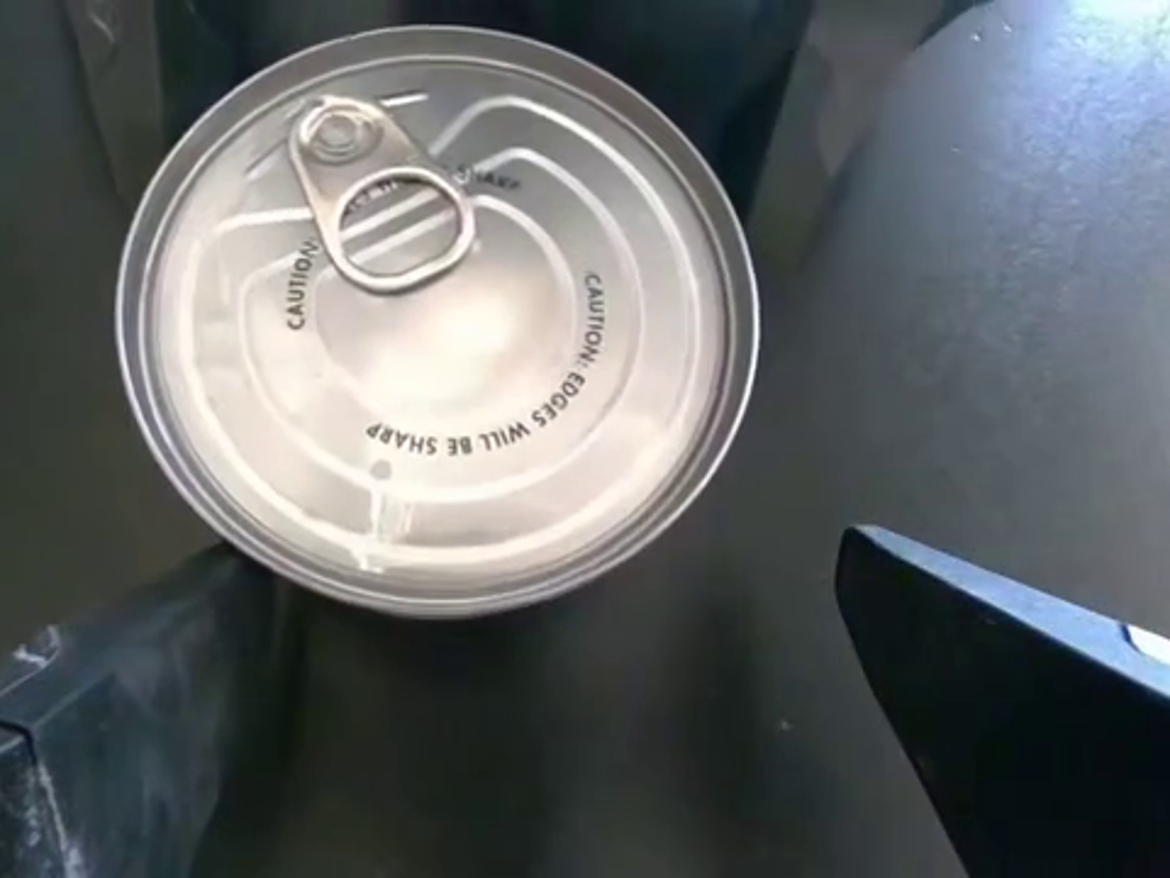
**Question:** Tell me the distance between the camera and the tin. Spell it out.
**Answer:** one hundred two millimetres

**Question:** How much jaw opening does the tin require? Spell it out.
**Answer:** seventy-seven millimetres

